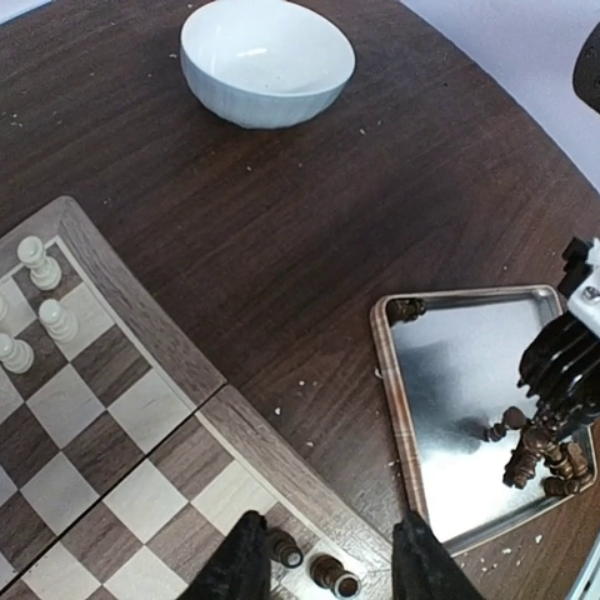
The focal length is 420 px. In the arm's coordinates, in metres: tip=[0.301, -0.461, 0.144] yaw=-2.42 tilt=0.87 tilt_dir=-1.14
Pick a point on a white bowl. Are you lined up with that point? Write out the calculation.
White bowl: at (268, 63)
Going straight down, the gripper lands at: (260, 504)
Error right in the image ≈ -0.023 m
Error up in the image ≈ 0.298 m
Image right, in the arm's axes = (cos(yaw), sin(yaw)) = (cos(-2.42), sin(-2.42)) = (-0.751, -0.661)
Image up, in the arm's axes = (-sin(yaw), cos(yaw)) = (0.661, -0.751)
Move = error right · image right + error up · image up = -0.023 · (-0.751, -0.661) + 0.298 · (0.661, -0.751) = (0.214, -0.209) m
Goal = tip + move = (0.301, -0.461) + (0.214, -0.209) = (0.515, -0.670) m
Length of the move = √(0.214² + (-0.209)²) = 0.299 m
Lined up (within 0.02 m)? 0.299 ≥ 0.02, so no
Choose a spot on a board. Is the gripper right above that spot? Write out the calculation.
Board: at (100, 465)
Going straight down, the gripper lands at: (260, 504)
Error right in the image ≈ -0.077 m
Error up in the image ≈ 0.011 m
Image right, in the arm's axes = (cos(yaw), sin(yaw)) = (cos(-2.42), sin(-2.42)) = (-0.751, -0.661)
Image up, in the arm's axes = (-sin(yaw), cos(yaw)) = (0.661, -0.751)
Move = error right · image right + error up · image up = -0.077 · (-0.751, -0.661) + 0.011 · (0.661, -0.751) = (0.065, 0.043) m
Goal = tip + move = (0.301, -0.461) + (0.065, 0.043) = (0.366, -0.418) m
Length of the move = √(0.065² + 0.043²) = 0.078 m
Lined up (within 0.02 m)? 0.078 ≥ 0.02, so no
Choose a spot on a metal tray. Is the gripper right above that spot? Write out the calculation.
Metal tray: at (448, 361)
Going straight down, the gripper lands at: (260, 504)
Error right in the image ≈ 0.125 m
Error up in the image ≈ 0.089 m
Image right, in the arm's axes = (cos(yaw), sin(yaw)) = (cos(-2.42), sin(-2.42)) = (-0.751, -0.661)
Image up, in the arm's axes = (-sin(yaw), cos(yaw)) = (0.661, -0.751)
Move = error right · image right + error up · image up = 0.125 · (-0.751, -0.661) + 0.089 · (0.661, -0.751) = (-0.035, -0.149) m
Goal = tip + move = (0.301, -0.461) + (-0.035, -0.149) = (0.266, -0.610) m
Length of the move = √((-0.035)² + (-0.149)²) = 0.153 m
Lined up (within 0.02 m)? 0.153 ≥ 0.02, so no
